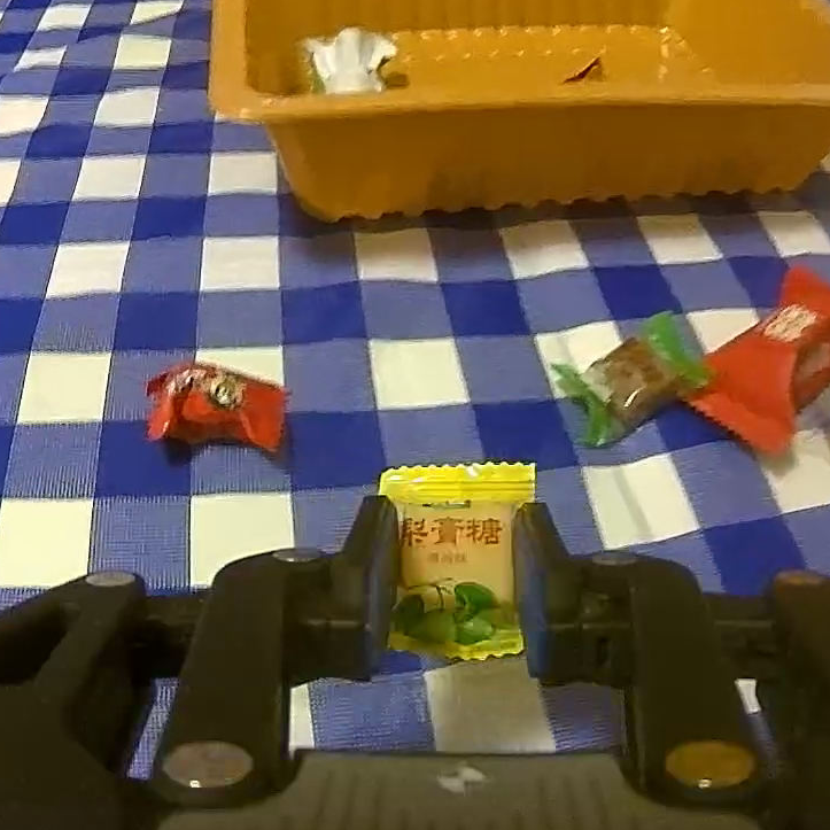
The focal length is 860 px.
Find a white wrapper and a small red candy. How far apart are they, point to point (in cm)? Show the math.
White wrapper: pixel (348, 62), depth ≈ 36.8 cm
Small red candy: pixel (216, 403), depth ≈ 23.0 cm
Gap across the image ≈ 13.7 cm
Depth gap = 36.8 - 23.0 = 13.8 cm
Distance = √(gap across the image² + depth gap²) = √(13.7² + 13.8²) = 19.4 cm
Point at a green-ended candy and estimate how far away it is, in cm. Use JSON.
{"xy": [633, 380], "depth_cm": 25.5}
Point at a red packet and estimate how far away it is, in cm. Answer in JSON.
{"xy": [788, 366], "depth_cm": 24.2}
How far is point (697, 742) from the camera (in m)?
0.063
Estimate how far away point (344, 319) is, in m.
0.283
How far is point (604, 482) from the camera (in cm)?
24.3
